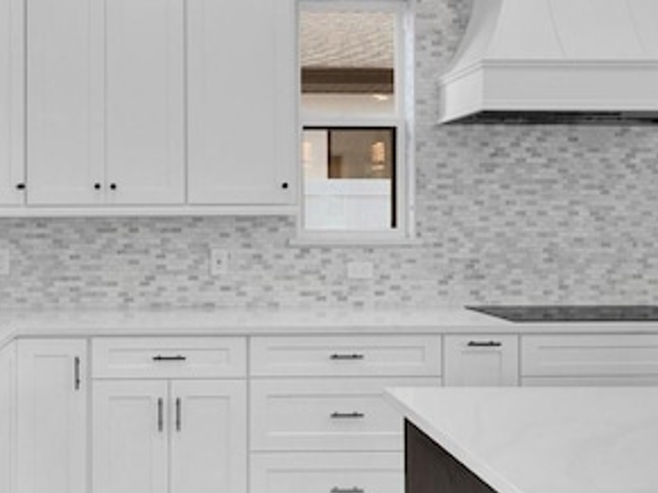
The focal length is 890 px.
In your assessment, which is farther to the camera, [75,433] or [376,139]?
[376,139]

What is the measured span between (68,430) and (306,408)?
0.89 m

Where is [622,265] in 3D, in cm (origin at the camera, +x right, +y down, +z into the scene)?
(126, 8, 417)

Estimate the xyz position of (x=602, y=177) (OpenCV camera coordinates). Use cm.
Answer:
(117, -31, 414)

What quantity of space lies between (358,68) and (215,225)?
3.16ft

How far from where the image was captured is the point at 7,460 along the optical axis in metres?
3.03

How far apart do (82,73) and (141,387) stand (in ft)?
4.07

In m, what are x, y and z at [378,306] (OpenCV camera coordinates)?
(0.20, 0.26, 3.97)

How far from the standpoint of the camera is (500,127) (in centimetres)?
406

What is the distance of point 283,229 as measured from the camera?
3.89 metres

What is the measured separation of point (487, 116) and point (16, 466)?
2.30 metres

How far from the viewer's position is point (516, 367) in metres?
3.50

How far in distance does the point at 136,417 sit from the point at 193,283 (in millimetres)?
726

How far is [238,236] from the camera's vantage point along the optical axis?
384cm

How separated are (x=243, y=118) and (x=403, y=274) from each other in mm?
1033

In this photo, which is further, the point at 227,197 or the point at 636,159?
the point at 636,159

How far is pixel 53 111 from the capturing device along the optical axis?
132 inches

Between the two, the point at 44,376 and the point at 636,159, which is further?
the point at 636,159

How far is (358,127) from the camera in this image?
402 cm

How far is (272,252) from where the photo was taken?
3.88 meters

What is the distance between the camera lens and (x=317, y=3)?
13.0 ft
